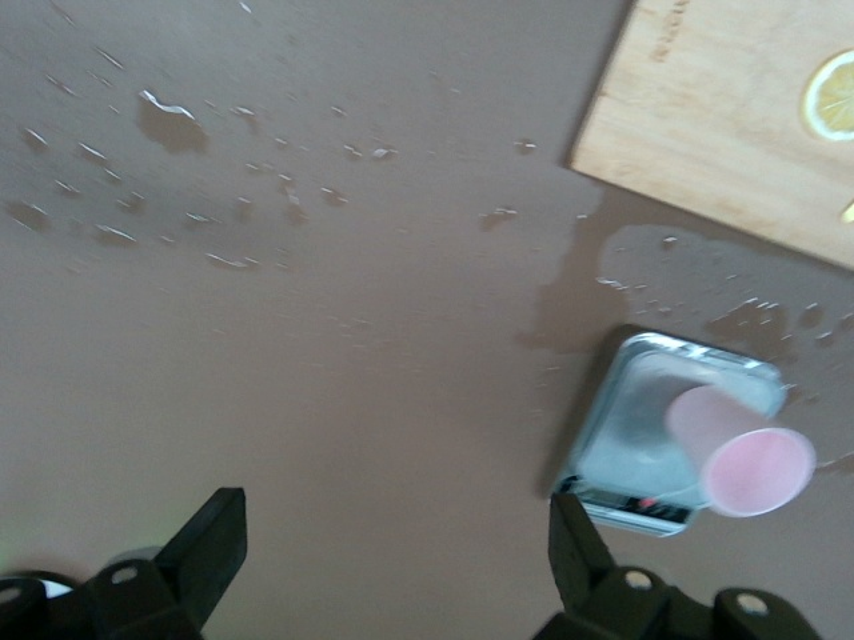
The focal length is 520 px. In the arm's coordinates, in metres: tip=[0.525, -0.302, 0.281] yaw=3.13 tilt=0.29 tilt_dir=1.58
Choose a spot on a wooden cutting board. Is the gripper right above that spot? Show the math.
Wooden cutting board: pixel (695, 126)
Going straight down, the gripper lands at: (416, 273)
Offset right in the image ≈ 0.207 m
Offset up in the image ≈ 0.113 m
Image right, in the arm's axes = (cos(yaw), sin(yaw)) = (cos(3.13), sin(3.13)) = (-1.000, 0.012)
Image up, in the arm's axes = (-sin(yaw), cos(yaw)) = (-0.012, -1.000)
Move = offset right × image right + offset up × image up = 0.207 × (-1.000, 0.012) + 0.113 × (-0.012, -1.000) = (-0.208, -0.111) m
Goal = tip + move = (0.525, -0.302) + (-0.208, -0.111) = (0.317, -0.413) m
Length of the move = √((-0.208)² + (-0.111)²) = 0.236 m
Lined up (within 0.02 m)? 0.236 ≥ 0.02, so no
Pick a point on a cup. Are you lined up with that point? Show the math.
Cup: pixel (754, 463)
Going straight down, the gripper lands at: (416, 273)
Offset right in the image ≈ 0.238 m
Offset up in the image ≈ -0.108 m
Image right, in the arm's axes = (cos(yaw), sin(yaw)) = (cos(3.13), sin(3.13)) = (-1.000, 0.012)
Image up, in the arm's axes = (-sin(yaw), cos(yaw)) = (-0.012, -1.000)
Move = offset right × image right + offset up × image up = 0.238 × (-1.000, 0.012) + (-0.108) × (-0.012, -1.000) = (-0.237, 0.111) m
Goal = tip + move = (0.525, -0.302) + (-0.237, 0.111) = (0.288, -0.191) m
Length of the move = √((-0.237)² + 0.111²) = 0.262 m
Lined up (within 0.02 m)? 0.262 ≥ 0.02, so no
